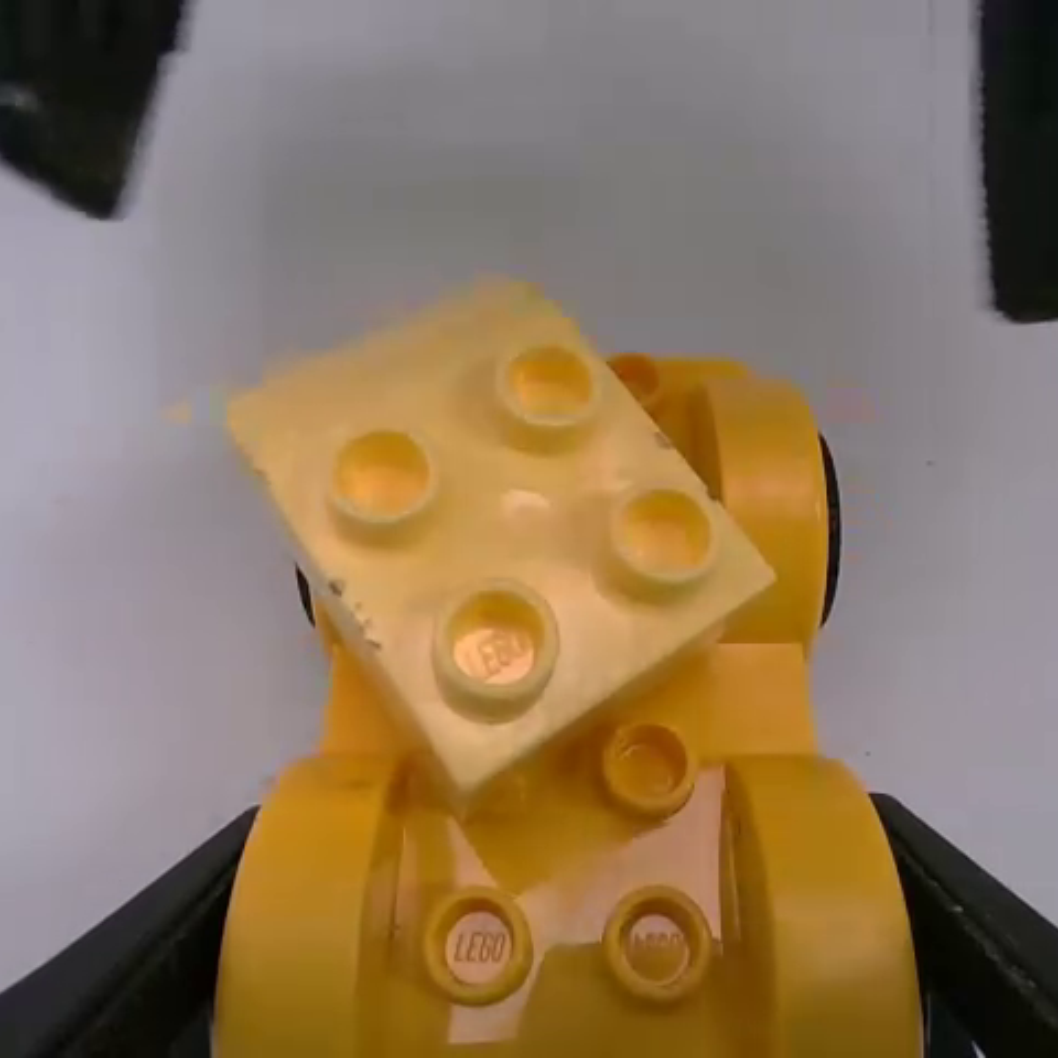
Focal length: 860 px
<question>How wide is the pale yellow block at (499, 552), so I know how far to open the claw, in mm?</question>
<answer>Approximately 33 millimetres</answer>
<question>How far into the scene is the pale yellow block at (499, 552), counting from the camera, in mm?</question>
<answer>Approximately 72 millimetres</answer>
